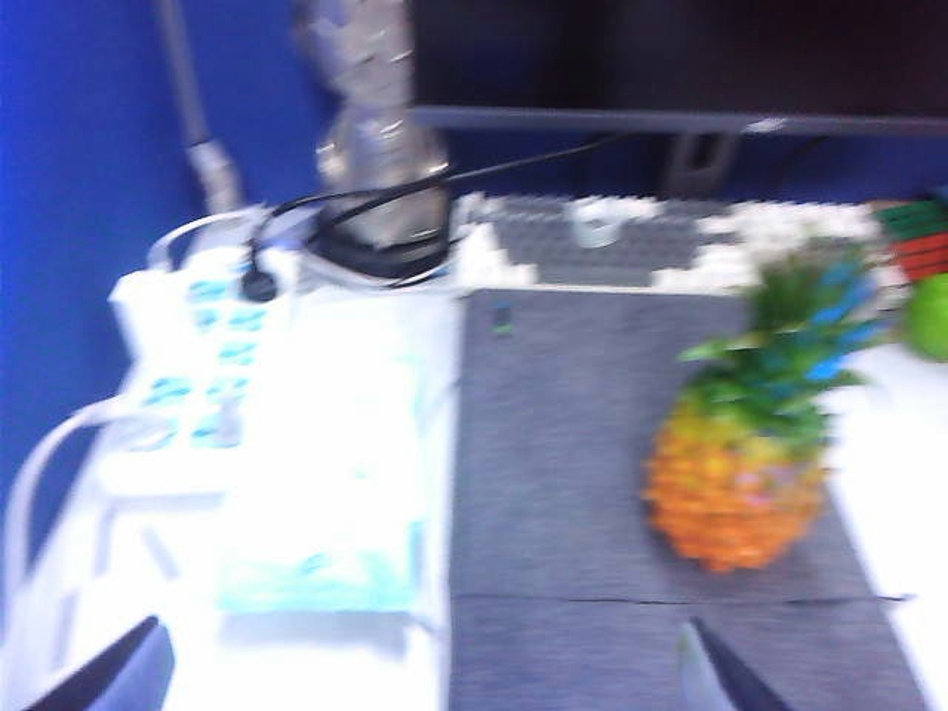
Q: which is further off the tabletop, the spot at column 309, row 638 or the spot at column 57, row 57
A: The spot at column 57, row 57.
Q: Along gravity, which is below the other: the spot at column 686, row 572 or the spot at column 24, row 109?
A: The spot at column 686, row 572.
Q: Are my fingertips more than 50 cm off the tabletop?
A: No.
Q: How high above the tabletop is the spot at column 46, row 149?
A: 19.2 cm.
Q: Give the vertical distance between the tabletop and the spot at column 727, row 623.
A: 2.1 cm.
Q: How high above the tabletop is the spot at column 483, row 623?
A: 2.4 cm.
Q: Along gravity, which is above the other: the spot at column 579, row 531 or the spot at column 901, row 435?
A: The spot at column 579, row 531.
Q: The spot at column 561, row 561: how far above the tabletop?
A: 2.4 cm.
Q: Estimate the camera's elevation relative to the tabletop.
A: 40.2 cm.
